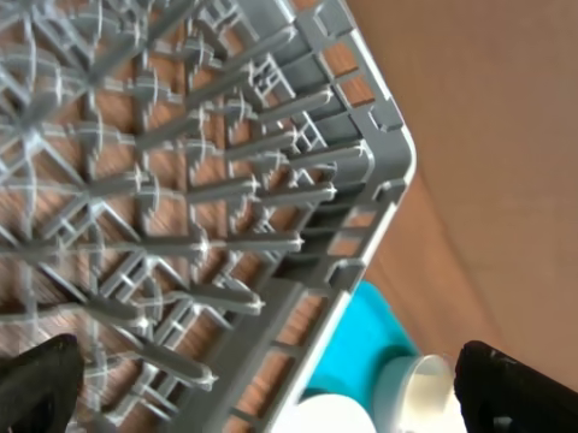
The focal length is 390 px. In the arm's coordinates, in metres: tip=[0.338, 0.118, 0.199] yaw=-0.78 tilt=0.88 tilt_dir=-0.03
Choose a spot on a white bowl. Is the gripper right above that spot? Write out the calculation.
White bowl: pixel (416, 383)
Going straight down, the gripper lands at: (57, 291)
Offset right in the picture ≈ 0.371 m
Offset up in the picture ≈ -0.122 m
Picture right, in the arm's axes = (cos(yaw), sin(yaw)) = (cos(-0.78), sin(-0.78)) = (0.711, -0.703)
Picture up, in the arm's axes = (-sin(yaw), cos(yaw)) = (0.703, 0.711)
Move = offset right · picture right + offset up · picture up = 0.371 · (0.711, -0.703) + (-0.122) · (0.703, 0.711) = (0.178, -0.348) m
Goal = tip + move = (0.338, 0.118) + (0.178, -0.348) = (0.516, -0.230) m
Length of the move = √(0.178² + (-0.348)²) = 0.391 m
Lined up (within 0.02 m)? 0.391 ≥ 0.02, so no
